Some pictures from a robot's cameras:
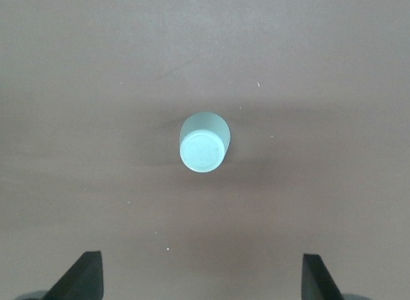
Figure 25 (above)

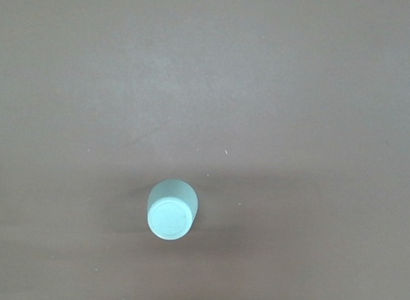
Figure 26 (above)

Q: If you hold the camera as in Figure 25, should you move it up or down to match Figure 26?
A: up
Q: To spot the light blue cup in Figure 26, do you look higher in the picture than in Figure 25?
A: no
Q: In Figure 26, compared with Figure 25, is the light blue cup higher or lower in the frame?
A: lower
